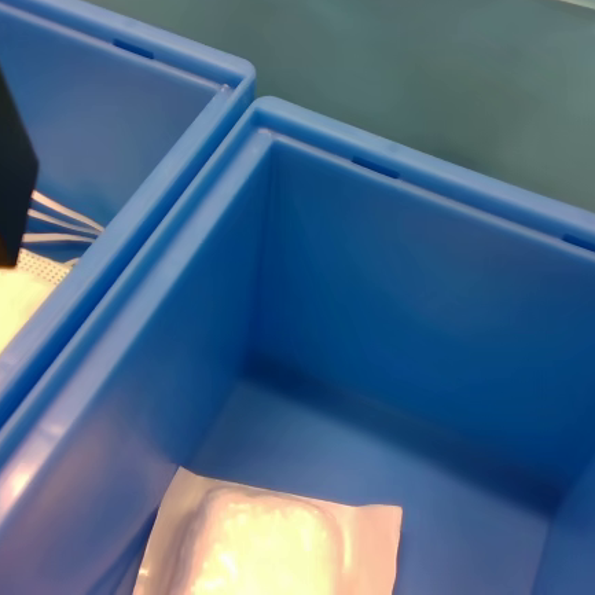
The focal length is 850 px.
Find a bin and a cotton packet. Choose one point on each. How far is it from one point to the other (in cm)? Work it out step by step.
Bin: pixel (355, 320), depth ≈ 30.0 cm
Cotton packet: pixel (227, 539), depth ≈ 26.7 cm
Gap across the image ≈ 7.8 cm
Depth gap = 30.0 - 26.7 = 3.3 cm
Straight-line distance = √(gap across the image² + depth gap²) = √(7.8² + 3.3²) = 8.5 cm
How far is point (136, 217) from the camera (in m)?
0.214
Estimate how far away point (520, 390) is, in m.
0.288
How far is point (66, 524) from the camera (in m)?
0.209
